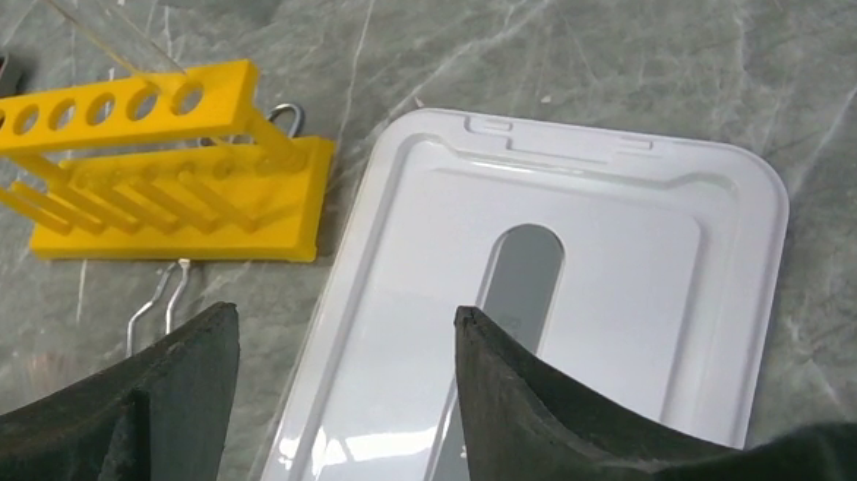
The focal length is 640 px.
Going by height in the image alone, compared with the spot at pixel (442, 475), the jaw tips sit higher.
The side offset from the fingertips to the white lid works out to 5.8 inches right.
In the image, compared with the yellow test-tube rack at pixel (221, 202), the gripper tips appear lower.
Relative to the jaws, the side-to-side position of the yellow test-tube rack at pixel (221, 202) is 3.2 inches left.
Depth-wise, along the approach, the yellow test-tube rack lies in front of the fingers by 6.9 inches.
